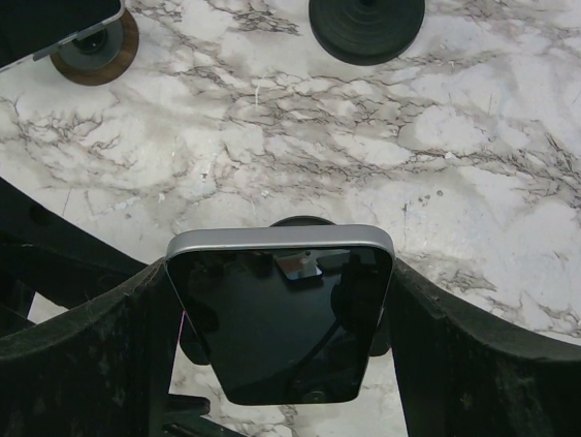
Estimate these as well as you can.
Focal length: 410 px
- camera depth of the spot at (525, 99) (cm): 37.8
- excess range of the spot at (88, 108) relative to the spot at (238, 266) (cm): 28.6
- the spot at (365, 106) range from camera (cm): 38.9
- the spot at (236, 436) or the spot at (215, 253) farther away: spot at (236, 436)
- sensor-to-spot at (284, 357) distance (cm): 16.8
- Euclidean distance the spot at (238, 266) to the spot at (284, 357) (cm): 6.4
